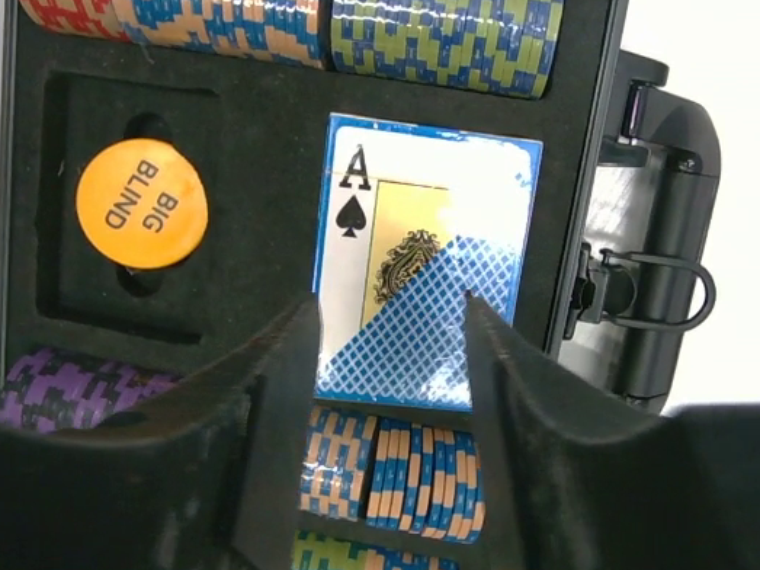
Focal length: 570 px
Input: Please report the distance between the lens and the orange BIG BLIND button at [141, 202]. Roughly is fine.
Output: approx. 21 cm
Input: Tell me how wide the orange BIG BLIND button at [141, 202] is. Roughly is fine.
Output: approx. 5 cm
